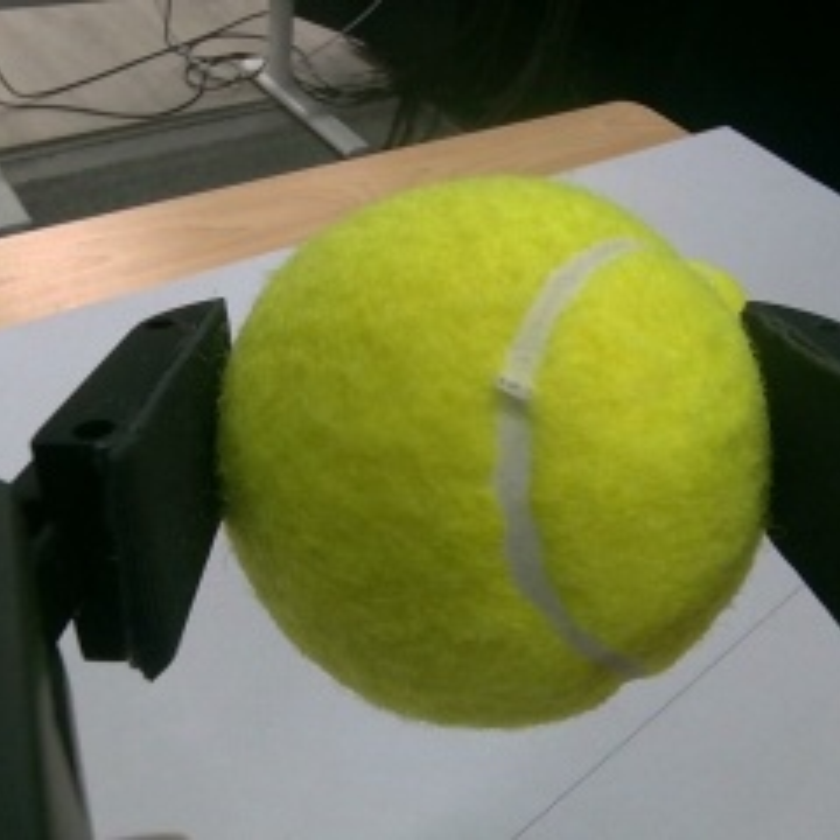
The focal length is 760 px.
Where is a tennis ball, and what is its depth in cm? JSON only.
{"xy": [491, 428], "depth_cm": 7.6}
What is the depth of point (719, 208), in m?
0.549
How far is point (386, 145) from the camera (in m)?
1.982
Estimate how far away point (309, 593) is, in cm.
8.7
